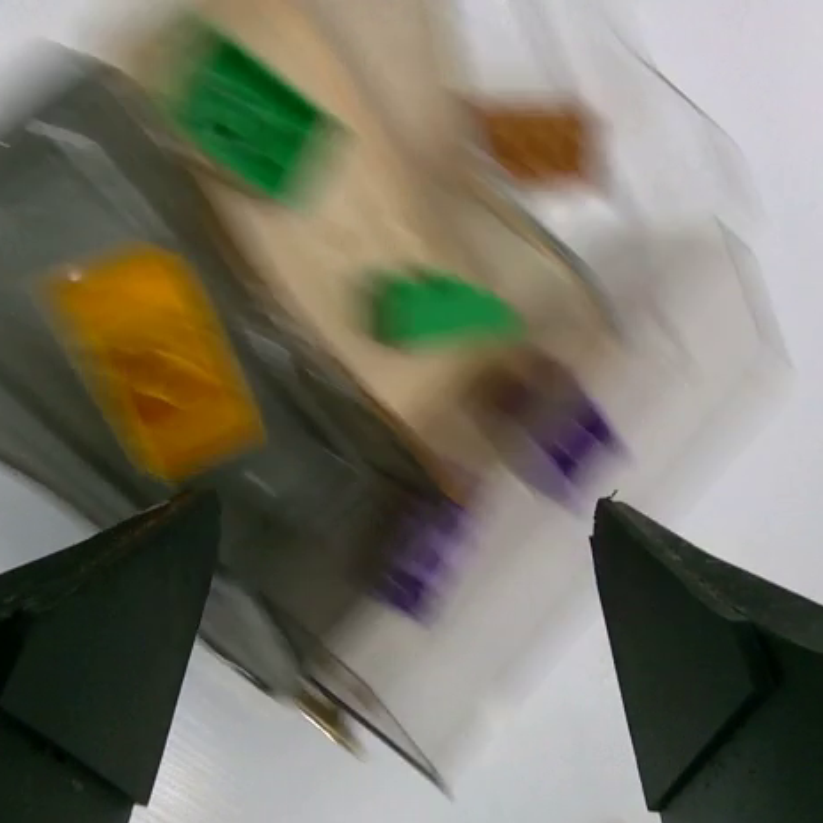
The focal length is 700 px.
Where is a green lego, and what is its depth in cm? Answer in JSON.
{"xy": [423, 309], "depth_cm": 24.4}
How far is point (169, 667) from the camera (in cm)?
12.4
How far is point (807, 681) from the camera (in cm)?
6.4
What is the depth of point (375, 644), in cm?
30.9
